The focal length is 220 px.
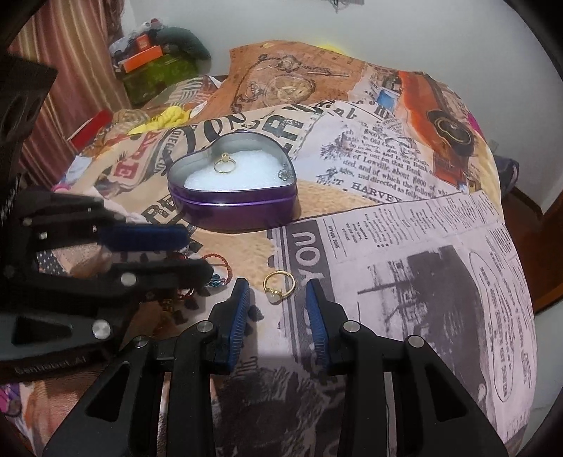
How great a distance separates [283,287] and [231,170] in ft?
0.343

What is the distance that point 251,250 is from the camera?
0.149 metres

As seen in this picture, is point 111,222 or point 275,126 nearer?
point 111,222

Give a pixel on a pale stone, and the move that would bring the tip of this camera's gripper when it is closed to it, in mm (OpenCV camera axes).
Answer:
(275, 297), offset (-1, 2, -5)

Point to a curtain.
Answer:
(70, 70)

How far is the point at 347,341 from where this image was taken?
2.81 inches

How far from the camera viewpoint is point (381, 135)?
217 millimetres

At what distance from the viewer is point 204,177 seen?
0.165 meters

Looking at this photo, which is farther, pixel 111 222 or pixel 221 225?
pixel 221 225

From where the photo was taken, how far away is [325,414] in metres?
0.069

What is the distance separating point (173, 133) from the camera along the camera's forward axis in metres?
0.258

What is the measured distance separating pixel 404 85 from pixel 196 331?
0.723 metres

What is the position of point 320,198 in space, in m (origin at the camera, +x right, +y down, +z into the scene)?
(0.038, -0.028, 0.177)

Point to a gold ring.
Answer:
(225,165)

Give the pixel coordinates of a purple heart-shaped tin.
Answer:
[232, 211]

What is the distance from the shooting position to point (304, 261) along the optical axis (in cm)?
13.9

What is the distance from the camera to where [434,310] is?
0.105 meters

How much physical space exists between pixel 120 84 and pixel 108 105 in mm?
194

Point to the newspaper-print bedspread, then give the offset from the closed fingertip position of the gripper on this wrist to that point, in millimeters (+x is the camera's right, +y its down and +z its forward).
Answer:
(405, 281), offset (84, -4, -8)

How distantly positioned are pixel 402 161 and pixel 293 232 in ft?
0.477

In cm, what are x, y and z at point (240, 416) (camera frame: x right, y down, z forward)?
(-1.6, 8.5, 7.3)
